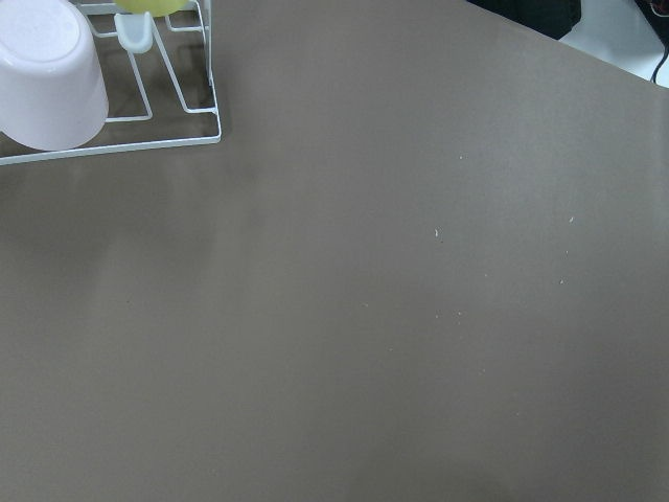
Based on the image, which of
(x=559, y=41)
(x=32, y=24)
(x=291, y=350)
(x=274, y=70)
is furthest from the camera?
(x=559, y=41)

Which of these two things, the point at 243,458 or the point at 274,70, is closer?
the point at 243,458

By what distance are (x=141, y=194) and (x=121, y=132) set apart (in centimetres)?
5.7

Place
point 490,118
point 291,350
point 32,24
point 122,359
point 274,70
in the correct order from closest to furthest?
point 32,24 < point 122,359 < point 291,350 < point 274,70 < point 490,118

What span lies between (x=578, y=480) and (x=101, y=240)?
514 mm

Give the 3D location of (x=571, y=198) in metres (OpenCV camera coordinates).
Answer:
(0.261, -0.062, 0.538)

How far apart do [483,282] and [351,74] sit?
25.0 centimetres

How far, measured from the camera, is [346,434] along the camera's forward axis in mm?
442

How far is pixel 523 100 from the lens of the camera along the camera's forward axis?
0.54 meters

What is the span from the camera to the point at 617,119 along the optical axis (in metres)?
0.57

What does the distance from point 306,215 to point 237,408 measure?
0.18m

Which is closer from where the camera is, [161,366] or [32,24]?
[32,24]

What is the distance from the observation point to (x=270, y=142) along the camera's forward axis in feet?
1.51

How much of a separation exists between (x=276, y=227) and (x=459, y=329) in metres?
0.21

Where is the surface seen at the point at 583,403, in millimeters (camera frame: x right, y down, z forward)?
(260, 156, 508)

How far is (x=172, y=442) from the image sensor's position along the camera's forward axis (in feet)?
1.33

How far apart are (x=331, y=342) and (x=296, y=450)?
9.9 cm

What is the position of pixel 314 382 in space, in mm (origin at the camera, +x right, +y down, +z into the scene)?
(-19, 116, 440)

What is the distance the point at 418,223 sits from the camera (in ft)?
1.60

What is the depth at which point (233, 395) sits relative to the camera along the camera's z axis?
0.42 m

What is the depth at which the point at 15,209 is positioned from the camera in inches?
15.63

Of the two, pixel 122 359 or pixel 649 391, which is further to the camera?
pixel 649 391

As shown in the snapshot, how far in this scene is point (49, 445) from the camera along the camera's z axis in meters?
0.38
